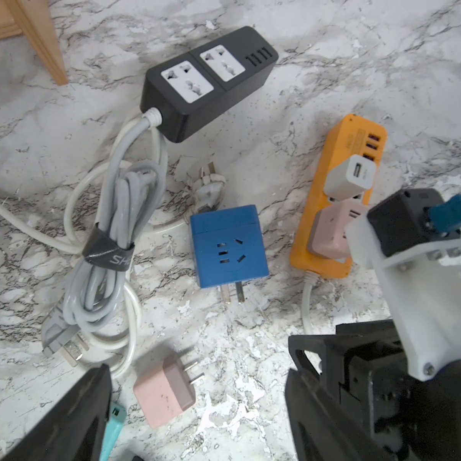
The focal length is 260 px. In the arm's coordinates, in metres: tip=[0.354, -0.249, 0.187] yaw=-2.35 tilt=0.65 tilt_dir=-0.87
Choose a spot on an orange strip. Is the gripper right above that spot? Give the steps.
Orange strip: pixel (342, 138)
Spot straight below the gripper: (184, 319)
Gap right in the picture ≈ 0.163 m
Gap up in the picture ≈ 0.172 m
Picture right, in the arm's axes = (cos(yaw), sin(yaw)) = (cos(-2.35), sin(-2.35)) = (-0.703, -0.711)
Picture up, in the arm's axes = (-sin(yaw), cos(yaw)) = (0.711, -0.703)
Move = gap right * picture right + gap up * picture up = 0.163 * (-0.703, -0.711) + 0.172 * (0.711, -0.703) = (0.008, -0.237) m
Target = tip + move = (0.354, -0.249) + (0.008, -0.237) = (0.362, -0.486) m
Distance to move = sqrt(0.008^2 + (-0.237)^2) = 0.237 m
Lined up (within 0.02 m)? 0.237 >= 0.02, so no
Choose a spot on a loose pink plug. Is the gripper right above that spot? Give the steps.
Loose pink plug: pixel (163, 391)
Spot straight below the gripper: (184, 319)
Gap right in the picture ≈ -0.020 m
Gap up in the picture ≈ -0.055 m
Picture right, in the arm's axes = (cos(yaw), sin(yaw)) = (cos(-2.35), sin(-2.35)) = (-0.703, -0.711)
Picture up, in the arm's axes = (-sin(yaw), cos(yaw)) = (0.711, -0.703)
Move = gap right * picture right + gap up * picture up = -0.020 * (-0.703, -0.711) + (-0.055) * (0.711, -0.703) = (-0.025, 0.053) m
Target = tip + move = (0.354, -0.249) + (-0.025, 0.053) = (0.329, -0.196) m
Distance to move = sqrt((-0.025)^2 + 0.053^2) = 0.059 m
Lined up (within 0.02 m)? 0.059 >= 0.02, so no
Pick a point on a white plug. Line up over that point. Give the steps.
White plug: pixel (349, 175)
Spot straight below the gripper: (184, 319)
Gap right in the picture ≈ 0.147 m
Gap up in the picture ≈ 0.123 m
Picture right, in the arm's axes = (cos(yaw), sin(yaw)) = (cos(-2.35), sin(-2.35)) = (-0.703, -0.711)
Picture up, in the arm's axes = (-sin(yaw), cos(yaw)) = (0.711, -0.703)
Move = gap right * picture right + gap up * picture up = 0.147 * (-0.703, -0.711) + 0.123 * (0.711, -0.703) = (-0.016, -0.191) m
Target = tip + move = (0.354, -0.249) + (-0.016, -0.191) = (0.338, -0.440) m
Distance to move = sqrt((-0.016)^2 + (-0.191)^2) = 0.192 m
Lined up already (within 0.02 m)? 0.192 >= 0.02, so no
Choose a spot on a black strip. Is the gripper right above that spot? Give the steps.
Black strip: pixel (208, 79)
Spot straight below the gripper: (184, 319)
Gap right in the picture ≈ 0.018 m
Gap up in the picture ≈ 0.198 m
Picture right, in the arm's axes = (cos(yaw), sin(yaw)) = (cos(-2.35), sin(-2.35)) = (-0.703, -0.711)
Picture up, in the arm's axes = (-sin(yaw), cos(yaw)) = (0.711, -0.703)
Move = gap right * picture right + gap up * picture up = 0.018 * (-0.703, -0.711) + 0.198 * (0.711, -0.703) = (0.128, -0.152) m
Target = tip + move = (0.354, -0.249) + (0.128, -0.152) = (0.482, -0.401) m
Distance to move = sqrt(0.128^2 + (-0.152)^2) = 0.199 m
Lined up (within 0.02 m)? 0.199 >= 0.02, so no
